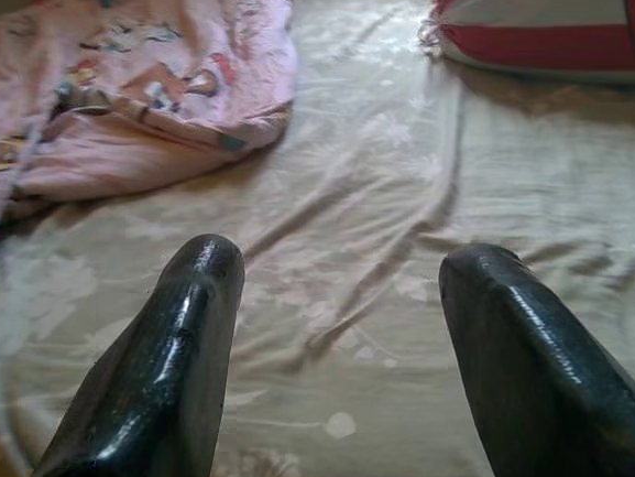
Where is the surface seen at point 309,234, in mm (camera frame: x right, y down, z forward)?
(-9, -5, 483)

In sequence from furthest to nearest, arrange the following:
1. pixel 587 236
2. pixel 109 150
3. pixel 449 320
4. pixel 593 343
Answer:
pixel 109 150 > pixel 587 236 > pixel 449 320 > pixel 593 343

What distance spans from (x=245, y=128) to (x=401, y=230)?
9.13 inches

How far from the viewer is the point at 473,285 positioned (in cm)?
8.6

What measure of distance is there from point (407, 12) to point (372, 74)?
346mm

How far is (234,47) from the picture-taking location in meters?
0.795

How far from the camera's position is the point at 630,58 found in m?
0.659

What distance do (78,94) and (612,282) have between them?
2.197 ft

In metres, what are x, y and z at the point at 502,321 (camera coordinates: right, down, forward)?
(0.030, 0.014, 0.073)

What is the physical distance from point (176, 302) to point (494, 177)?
0.546 meters

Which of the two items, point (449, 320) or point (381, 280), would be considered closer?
point (449, 320)

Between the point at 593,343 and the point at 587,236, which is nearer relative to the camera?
the point at 593,343

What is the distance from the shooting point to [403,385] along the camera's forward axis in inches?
13.96

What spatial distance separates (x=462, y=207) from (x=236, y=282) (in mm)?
454

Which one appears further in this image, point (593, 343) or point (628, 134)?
point (628, 134)

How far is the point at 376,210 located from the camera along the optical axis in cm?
50.9

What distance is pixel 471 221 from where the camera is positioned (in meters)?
0.491

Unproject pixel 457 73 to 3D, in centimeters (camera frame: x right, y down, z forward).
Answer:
(24.1, -28.6, 76.9)

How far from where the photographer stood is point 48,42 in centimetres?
81.3

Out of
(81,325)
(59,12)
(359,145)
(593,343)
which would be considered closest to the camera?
(593,343)

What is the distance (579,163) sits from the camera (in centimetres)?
57.0

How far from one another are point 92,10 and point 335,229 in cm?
88.4

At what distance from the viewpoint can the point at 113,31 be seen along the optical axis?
883mm
